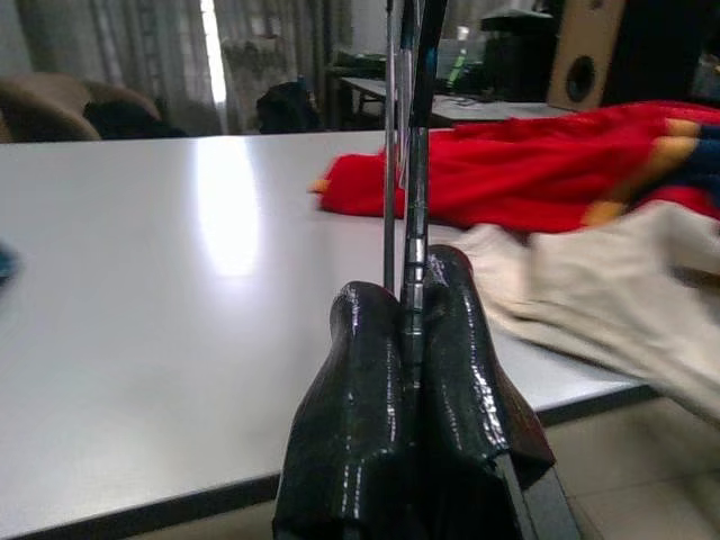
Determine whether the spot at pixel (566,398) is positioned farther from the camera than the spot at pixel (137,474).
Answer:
yes
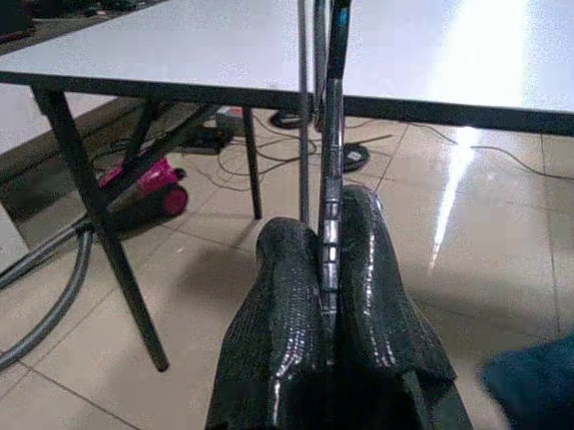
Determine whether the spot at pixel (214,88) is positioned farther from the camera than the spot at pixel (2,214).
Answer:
no
